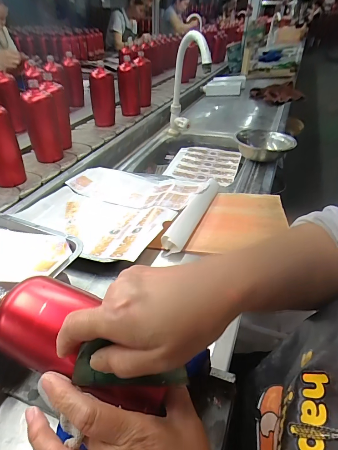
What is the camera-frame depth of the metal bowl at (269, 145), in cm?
82.0
